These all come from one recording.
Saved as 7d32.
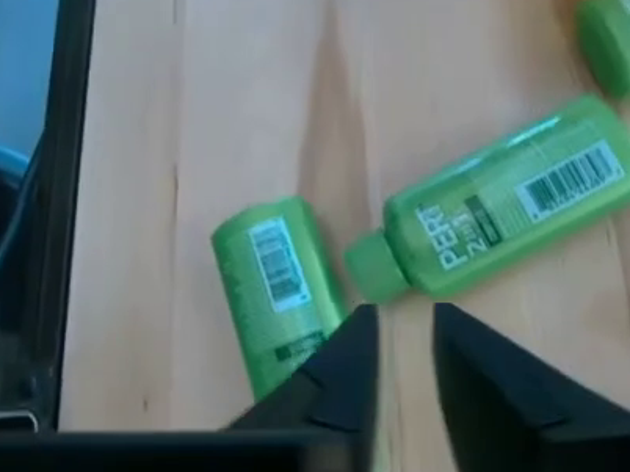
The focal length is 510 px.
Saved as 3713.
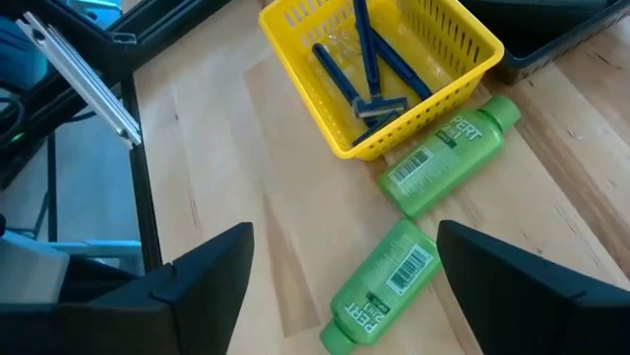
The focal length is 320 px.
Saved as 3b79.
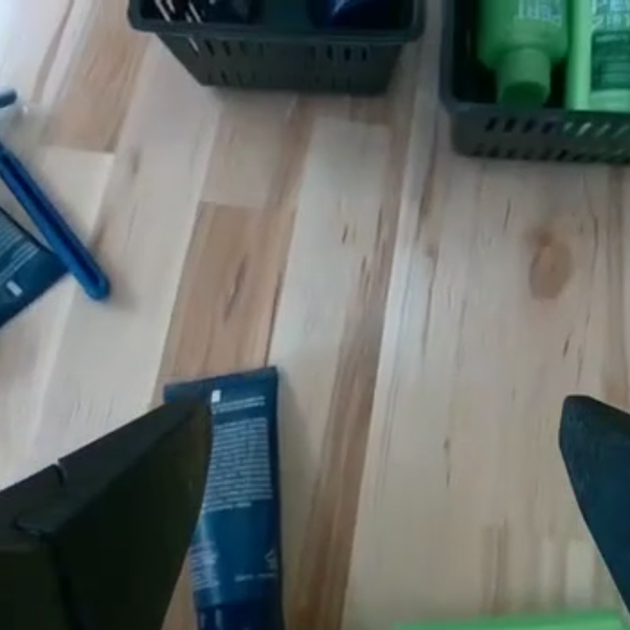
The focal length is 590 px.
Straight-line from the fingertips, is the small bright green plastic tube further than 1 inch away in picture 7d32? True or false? True
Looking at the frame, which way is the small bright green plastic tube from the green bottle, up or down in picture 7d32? down
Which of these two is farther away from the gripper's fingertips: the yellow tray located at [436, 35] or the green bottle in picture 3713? yellow tray
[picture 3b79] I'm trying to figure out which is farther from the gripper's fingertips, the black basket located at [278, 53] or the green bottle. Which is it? green bottle
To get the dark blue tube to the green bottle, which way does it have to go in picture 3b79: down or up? up
